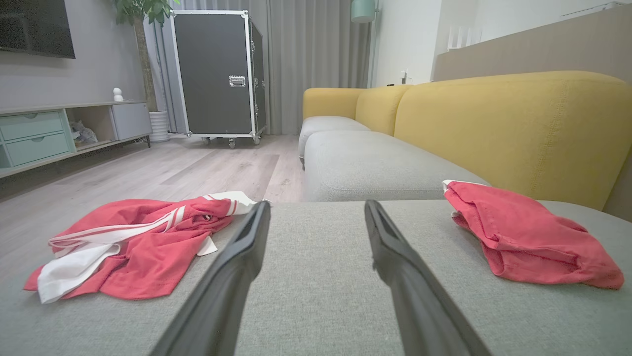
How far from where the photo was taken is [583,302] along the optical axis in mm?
241

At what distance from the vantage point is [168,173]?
181.8 cm

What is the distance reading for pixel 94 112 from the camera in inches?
81.50

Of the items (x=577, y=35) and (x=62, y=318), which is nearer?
(x=62, y=318)

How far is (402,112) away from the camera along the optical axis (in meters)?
1.566

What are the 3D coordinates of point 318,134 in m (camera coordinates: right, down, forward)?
(0.014, -0.340, 1.503)

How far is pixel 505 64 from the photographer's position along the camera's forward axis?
3.676ft

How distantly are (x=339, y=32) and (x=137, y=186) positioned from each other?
3.188 m

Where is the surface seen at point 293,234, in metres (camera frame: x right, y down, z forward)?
(-0.034, 0.068, 0.356)

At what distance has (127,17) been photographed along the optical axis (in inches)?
101.44

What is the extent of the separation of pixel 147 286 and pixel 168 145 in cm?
299.8

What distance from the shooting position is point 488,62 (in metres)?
1.232

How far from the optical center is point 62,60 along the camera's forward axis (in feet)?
6.299

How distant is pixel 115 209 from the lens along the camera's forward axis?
31.1 centimetres

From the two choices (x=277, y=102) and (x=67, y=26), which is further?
(x=277, y=102)

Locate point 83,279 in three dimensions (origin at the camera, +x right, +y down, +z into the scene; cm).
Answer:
(-25.8, 10.0, 25.4)

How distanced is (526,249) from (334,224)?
244mm

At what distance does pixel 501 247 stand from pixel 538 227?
0.067 m

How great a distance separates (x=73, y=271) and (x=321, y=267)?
279 mm

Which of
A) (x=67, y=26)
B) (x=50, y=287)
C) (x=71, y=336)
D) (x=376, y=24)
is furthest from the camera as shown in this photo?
(x=376, y=24)

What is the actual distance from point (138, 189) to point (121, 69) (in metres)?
2.024

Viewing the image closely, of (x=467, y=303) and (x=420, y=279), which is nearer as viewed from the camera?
(x=420, y=279)

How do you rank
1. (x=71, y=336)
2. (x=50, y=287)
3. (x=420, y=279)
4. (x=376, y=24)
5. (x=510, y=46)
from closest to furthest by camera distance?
(x=420, y=279), (x=71, y=336), (x=50, y=287), (x=510, y=46), (x=376, y=24)
